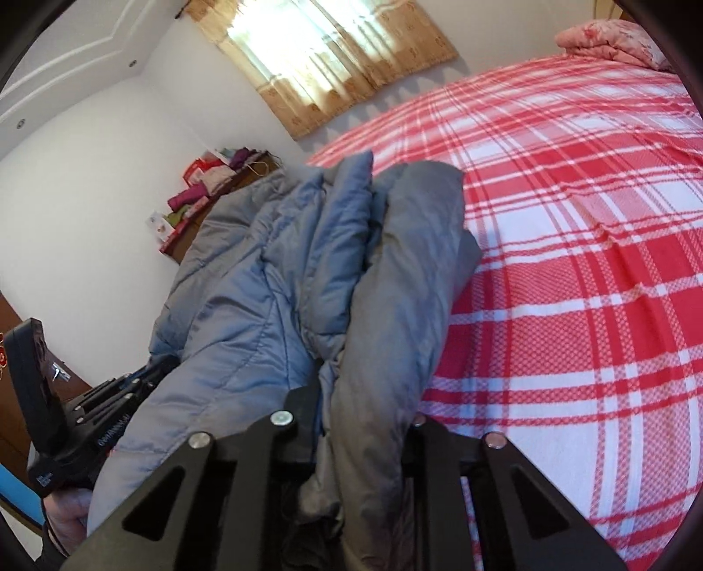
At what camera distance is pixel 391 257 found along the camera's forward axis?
0.10 metres

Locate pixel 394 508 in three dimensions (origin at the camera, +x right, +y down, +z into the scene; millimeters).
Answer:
(15, 61, 61)

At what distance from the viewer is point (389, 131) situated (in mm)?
585

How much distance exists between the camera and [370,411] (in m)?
0.07

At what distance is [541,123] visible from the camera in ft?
0.69

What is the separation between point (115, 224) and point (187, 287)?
215.0 centimetres

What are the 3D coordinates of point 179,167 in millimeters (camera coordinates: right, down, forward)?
(-1507, -1248, 1950)

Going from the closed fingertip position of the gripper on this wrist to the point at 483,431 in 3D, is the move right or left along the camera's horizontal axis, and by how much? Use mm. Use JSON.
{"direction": "right", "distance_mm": 57}

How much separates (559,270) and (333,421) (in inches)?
5.35

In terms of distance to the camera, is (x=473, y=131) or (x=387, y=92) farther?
(x=387, y=92)

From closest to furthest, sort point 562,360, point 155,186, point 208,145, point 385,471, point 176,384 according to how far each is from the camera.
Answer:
point 385,471 < point 562,360 < point 176,384 < point 155,186 < point 208,145

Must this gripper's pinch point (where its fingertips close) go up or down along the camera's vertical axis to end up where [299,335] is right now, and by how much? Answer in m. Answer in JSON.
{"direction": "up", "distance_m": 0.020}

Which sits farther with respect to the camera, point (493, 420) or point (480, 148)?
point (480, 148)

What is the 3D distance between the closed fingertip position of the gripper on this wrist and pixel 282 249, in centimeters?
7.6

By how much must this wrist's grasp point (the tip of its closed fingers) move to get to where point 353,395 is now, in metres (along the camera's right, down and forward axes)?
(0.002, -0.009, -0.053)

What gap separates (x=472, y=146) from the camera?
0.880ft

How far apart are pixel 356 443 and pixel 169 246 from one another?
84.95 inches

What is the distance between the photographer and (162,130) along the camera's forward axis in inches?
70.37

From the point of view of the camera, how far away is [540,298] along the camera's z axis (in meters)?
0.11

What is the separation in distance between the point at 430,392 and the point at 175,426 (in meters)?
0.12

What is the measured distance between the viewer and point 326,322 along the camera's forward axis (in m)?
0.11

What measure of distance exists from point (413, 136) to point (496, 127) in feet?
0.64

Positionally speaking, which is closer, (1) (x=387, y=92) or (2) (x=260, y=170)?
(1) (x=387, y=92)

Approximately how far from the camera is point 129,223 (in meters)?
1.56

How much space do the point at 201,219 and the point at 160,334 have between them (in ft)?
5.44

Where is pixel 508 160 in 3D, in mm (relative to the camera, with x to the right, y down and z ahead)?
(167, -141, 206)

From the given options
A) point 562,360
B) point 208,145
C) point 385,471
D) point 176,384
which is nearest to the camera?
point 385,471
